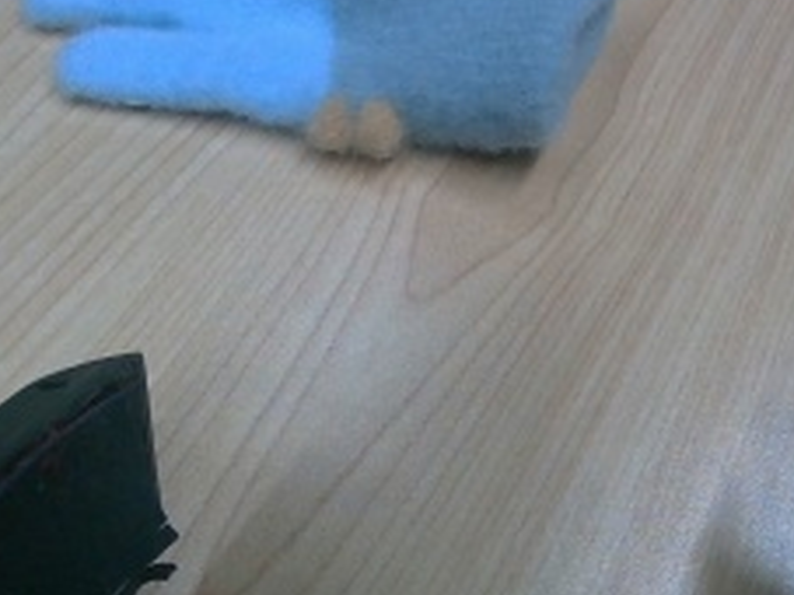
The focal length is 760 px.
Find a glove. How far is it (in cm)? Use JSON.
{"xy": [376, 43], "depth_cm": 14.6}
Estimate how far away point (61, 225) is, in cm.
14.0
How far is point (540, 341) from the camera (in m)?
0.127
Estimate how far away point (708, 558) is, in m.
0.108
